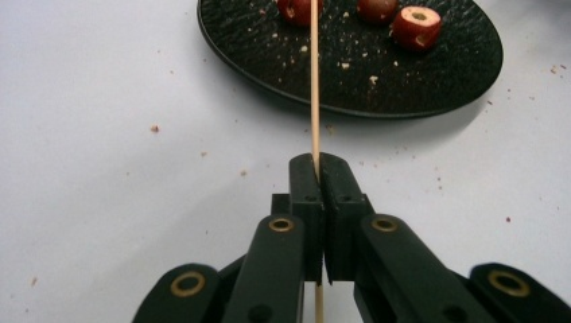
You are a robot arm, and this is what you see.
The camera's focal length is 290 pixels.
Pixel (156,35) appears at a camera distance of 20.6 cm.
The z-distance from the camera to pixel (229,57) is 16.3 cm.
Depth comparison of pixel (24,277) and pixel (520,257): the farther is pixel (520,257).
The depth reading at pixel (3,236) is 12.2 cm.
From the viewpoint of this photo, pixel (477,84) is 17.2 cm away.
